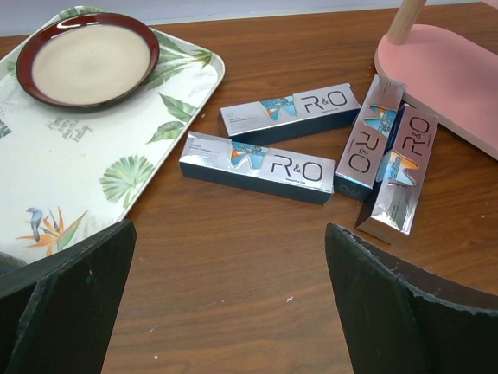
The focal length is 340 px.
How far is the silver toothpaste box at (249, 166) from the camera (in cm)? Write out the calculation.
Actual size ~ 18.2 cm
Endpoints: (183, 153), (332, 183)
Size in pixels = sqrt((332 - 183)**2 + (183 - 153)**2) = 152 px
Depth = focal length * actual size / size in pixels = 340 * 18.2 / 152 = 40.7 cm
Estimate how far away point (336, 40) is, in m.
0.58
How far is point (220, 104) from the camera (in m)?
0.50
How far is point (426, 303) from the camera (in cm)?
6.8
